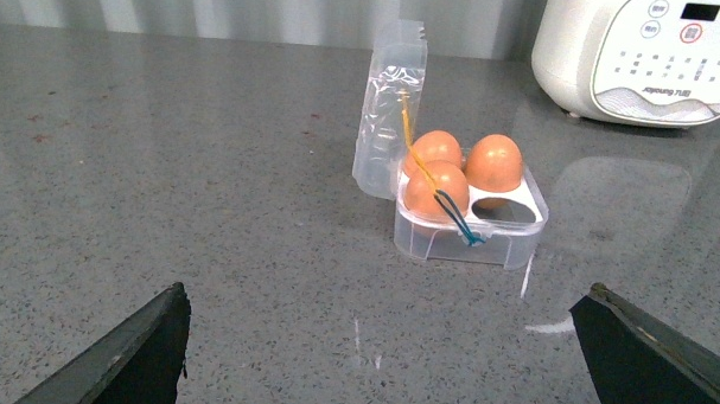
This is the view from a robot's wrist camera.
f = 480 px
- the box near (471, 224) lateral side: right
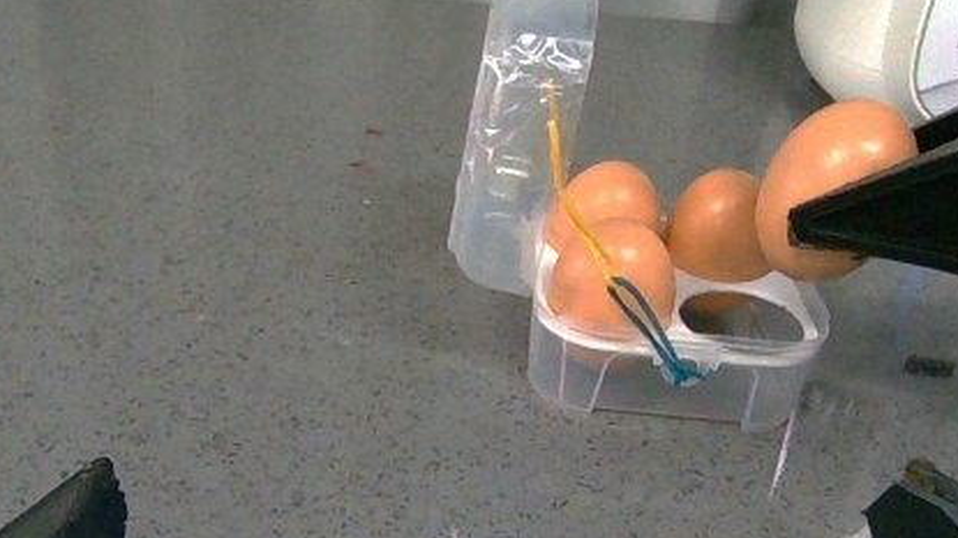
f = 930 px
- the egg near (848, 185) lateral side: right
